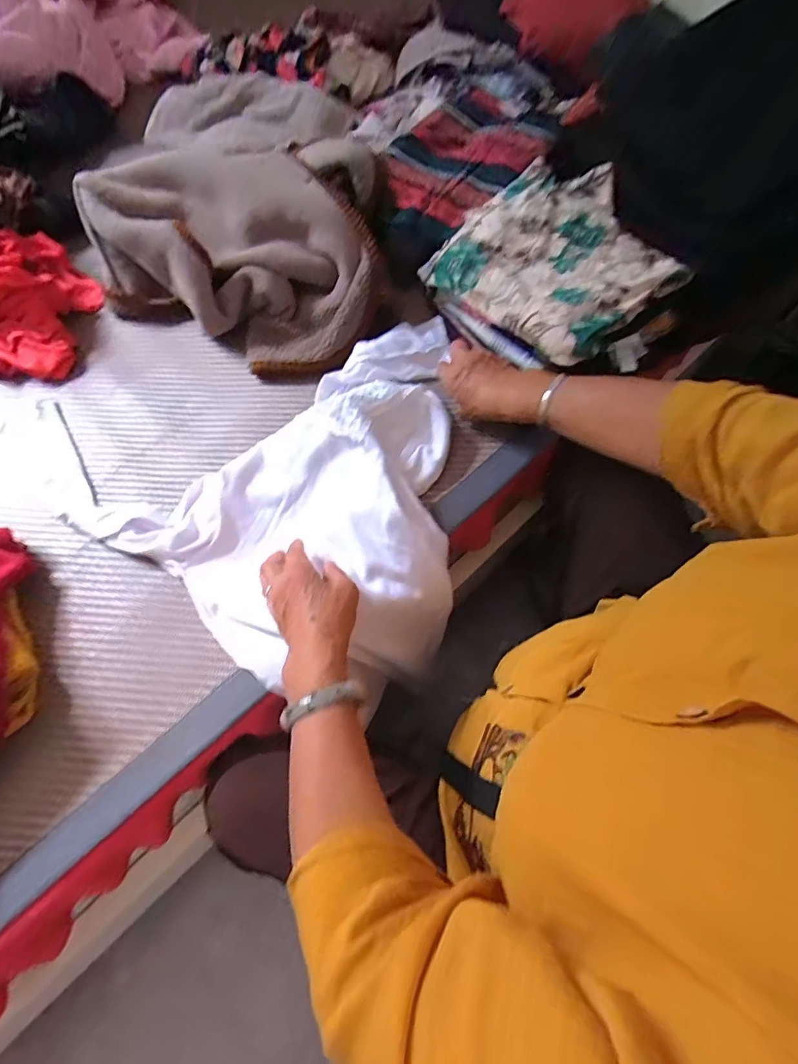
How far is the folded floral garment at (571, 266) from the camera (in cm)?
56.6
